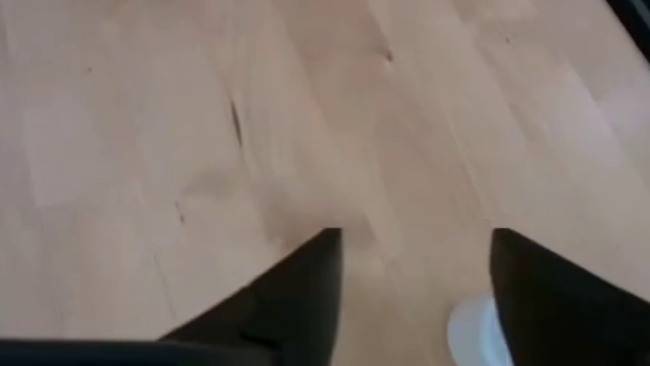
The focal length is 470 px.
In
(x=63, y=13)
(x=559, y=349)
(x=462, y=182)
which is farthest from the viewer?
(x=63, y=13)

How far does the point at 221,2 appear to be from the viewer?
262mm

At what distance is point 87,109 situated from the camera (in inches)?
9.43

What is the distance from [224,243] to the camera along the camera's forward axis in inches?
8.61

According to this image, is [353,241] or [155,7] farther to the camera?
[155,7]

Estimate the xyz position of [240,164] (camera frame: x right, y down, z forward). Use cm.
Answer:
(-4.0, -0.9, 23.1)

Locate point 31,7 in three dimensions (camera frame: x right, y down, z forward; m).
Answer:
(-0.156, -0.094, 0.259)

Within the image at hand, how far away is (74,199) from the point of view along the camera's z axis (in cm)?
22.4

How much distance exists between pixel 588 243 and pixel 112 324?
220 mm

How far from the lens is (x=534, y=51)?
256 mm

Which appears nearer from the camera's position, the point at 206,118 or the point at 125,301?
the point at 125,301

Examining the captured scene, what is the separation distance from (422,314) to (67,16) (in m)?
0.238

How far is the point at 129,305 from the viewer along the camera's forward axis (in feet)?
0.687

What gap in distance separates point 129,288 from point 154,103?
0.296 feet

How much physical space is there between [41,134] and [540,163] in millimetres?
247

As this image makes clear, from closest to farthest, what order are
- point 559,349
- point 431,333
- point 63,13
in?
point 559,349, point 431,333, point 63,13

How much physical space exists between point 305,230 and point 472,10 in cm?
16.0

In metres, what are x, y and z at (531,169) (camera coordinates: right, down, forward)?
(0.106, -0.007, 0.233)

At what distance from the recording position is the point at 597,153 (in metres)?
0.236

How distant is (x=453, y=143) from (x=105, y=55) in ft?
0.609

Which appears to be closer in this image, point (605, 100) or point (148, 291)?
point (148, 291)

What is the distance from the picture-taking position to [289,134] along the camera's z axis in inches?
9.32

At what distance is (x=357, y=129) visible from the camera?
238 mm
